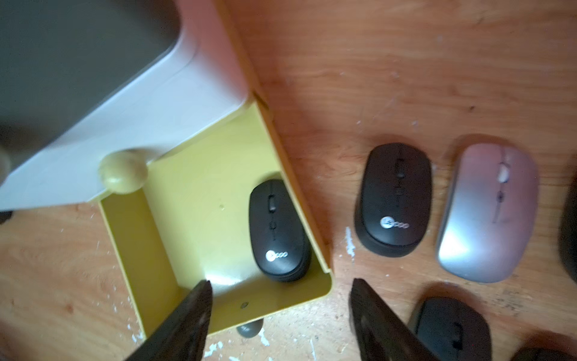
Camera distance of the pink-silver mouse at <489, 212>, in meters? I'd say 0.162m.
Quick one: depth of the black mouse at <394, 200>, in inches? Somewhere near 6.9in.
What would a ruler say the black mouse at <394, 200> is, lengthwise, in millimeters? Looks like 97mm.
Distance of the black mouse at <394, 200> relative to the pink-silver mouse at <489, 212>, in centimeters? Looks like 7.1cm.
